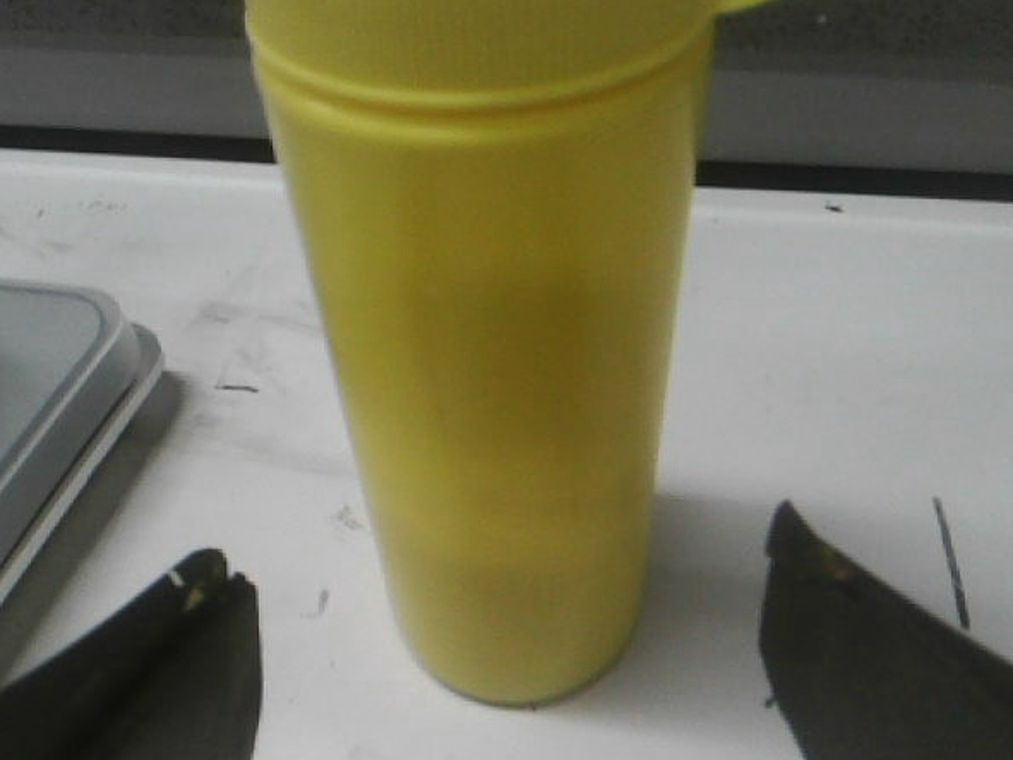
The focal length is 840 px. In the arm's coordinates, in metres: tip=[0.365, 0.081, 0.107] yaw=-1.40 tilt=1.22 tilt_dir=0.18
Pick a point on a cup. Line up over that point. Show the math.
Cup: pixel (485, 139)
Going straight down, the gripper lands: below the picture
Gap right in the picture ≈ 0.001 m
Gap up in the picture ≈ 0.024 m
Picture right, in the arm's axes = (cos(yaw), sin(yaw)) = (cos(-1.40), sin(-1.40)) = (0.170, -0.985)
Picture up, in the arm's axes = (-sin(yaw), cos(yaw)) = (0.985, 0.170)
Move = gap right × picture right + gap up × picture up = 0.001 × (0.170, -0.985) + 0.024 × (0.985, 0.170) = (0.024, 0.003) m
New position = tip + move = (0.365, 0.081) + (0.024, 0.003) = (0.389, 0.084) m
Length of the move = √(0.024² + 0.003²) = 0.024 m
Lined up already (within 0.02 m)? 0.024 ≥ 0.02, so no
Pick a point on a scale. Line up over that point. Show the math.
Scale: pixel (48, 371)
Going straight down, the gripper lands: below the picture
Gap right in the picture ≈ -0.123 m
Gap up in the picture ≈ 0.105 m
Picture right, in the arm's axes = (cos(yaw), sin(yaw)) = (cos(-1.40), sin(-1.40)) = (0.170, -0.985)
Picture up, in the arm's axes = (-sin(yaw), cos(yaw)) = (0.985, 0.170)
Move = gap right × picture right + gap up × picture up = -0.123 × (0.170, -0.985) + 0.105 × (0.985, 0.170) = (0.083, 0.139) m
New position = tip + move = (0.365, 0.081) + (0.083, 0.139) = (0.448, 0.220) m
Length of the move = √(0.083² + 0.139²) = 0.162 m
Lined up already (within 0.02 m)? 0.162 ≥ 0.02, so no
